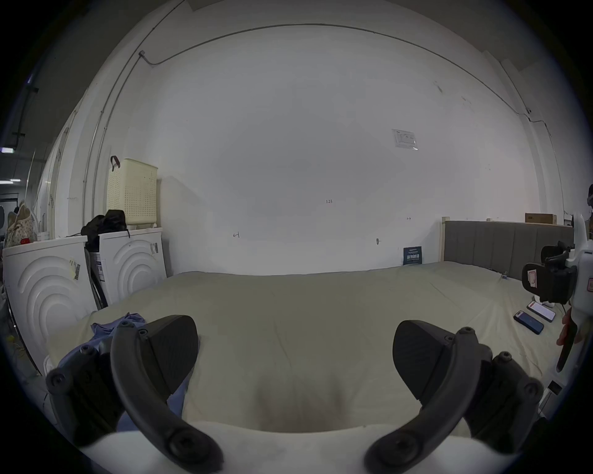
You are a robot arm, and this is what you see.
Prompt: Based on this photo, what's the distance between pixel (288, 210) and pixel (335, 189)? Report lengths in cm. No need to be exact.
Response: Around 35 centimetres

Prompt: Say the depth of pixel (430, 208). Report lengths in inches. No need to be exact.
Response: Around 44 inches

